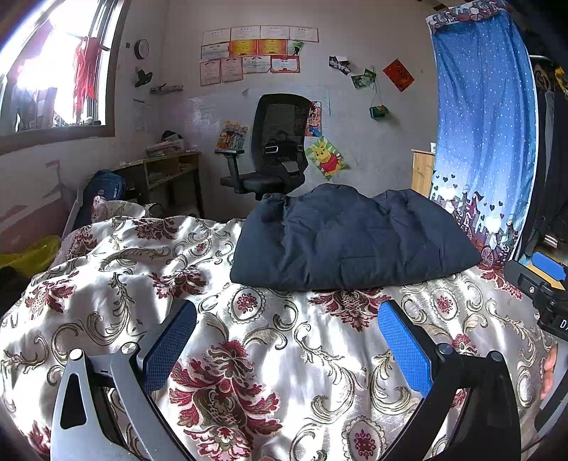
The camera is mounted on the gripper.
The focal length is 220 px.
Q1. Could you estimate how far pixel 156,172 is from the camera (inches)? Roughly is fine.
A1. 40 in

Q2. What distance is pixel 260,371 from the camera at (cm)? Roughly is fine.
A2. 25 cm

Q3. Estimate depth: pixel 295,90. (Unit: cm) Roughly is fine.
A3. 166 cm

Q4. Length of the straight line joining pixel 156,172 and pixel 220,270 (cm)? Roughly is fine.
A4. 89 cm

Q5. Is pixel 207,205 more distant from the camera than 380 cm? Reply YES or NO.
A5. NO

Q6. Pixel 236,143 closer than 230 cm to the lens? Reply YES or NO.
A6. YES

